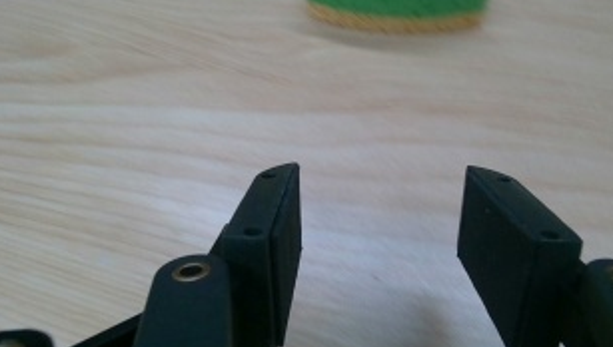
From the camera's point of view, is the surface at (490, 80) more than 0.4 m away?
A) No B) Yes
A)
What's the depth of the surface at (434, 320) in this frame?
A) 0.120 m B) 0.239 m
A)
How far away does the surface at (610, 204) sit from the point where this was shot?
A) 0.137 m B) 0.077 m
A)
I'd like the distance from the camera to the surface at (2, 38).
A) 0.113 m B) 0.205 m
B)
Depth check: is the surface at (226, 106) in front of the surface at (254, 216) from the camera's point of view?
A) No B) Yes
A)
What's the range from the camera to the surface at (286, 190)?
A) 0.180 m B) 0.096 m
B)
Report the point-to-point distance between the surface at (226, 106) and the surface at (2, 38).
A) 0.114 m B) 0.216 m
A)
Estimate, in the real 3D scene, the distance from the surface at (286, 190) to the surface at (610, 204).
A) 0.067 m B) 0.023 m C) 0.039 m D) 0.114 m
D)
